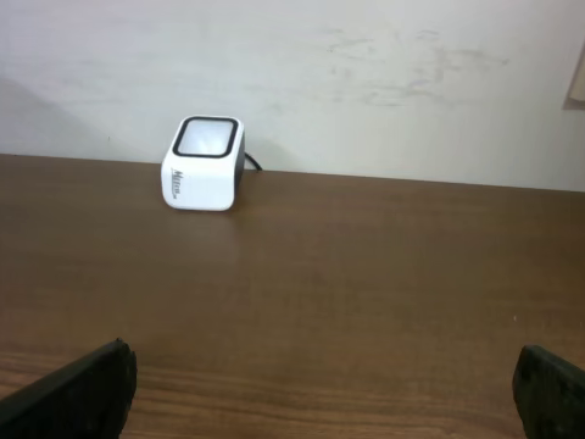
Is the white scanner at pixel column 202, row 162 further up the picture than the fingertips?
yes
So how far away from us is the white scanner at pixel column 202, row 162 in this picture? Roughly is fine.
around 19 inches
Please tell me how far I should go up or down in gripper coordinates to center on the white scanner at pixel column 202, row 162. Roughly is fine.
down: 3 inches
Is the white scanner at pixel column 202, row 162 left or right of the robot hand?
left
